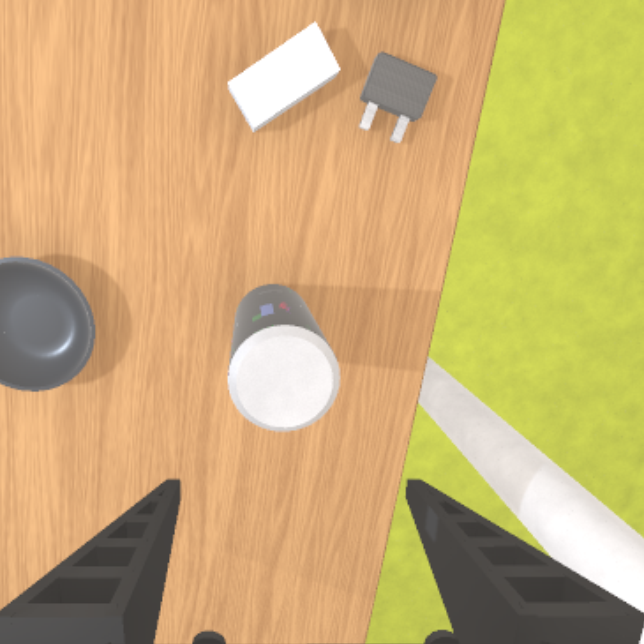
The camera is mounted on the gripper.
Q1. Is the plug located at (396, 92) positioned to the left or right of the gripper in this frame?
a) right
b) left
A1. a)

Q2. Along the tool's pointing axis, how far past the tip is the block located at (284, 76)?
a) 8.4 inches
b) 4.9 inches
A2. a)

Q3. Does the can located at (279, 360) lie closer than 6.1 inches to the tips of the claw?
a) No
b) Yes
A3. b)

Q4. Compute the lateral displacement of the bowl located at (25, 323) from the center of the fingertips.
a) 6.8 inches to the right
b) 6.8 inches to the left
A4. b)

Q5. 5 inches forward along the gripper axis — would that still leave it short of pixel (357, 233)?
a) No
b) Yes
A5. b)

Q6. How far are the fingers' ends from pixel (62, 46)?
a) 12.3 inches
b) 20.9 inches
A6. a)

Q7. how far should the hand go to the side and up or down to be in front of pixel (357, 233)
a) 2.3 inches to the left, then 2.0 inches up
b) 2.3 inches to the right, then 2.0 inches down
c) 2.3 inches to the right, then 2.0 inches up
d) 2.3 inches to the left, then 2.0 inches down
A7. c)

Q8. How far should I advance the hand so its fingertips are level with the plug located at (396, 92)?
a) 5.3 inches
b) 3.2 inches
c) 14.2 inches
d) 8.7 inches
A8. d)

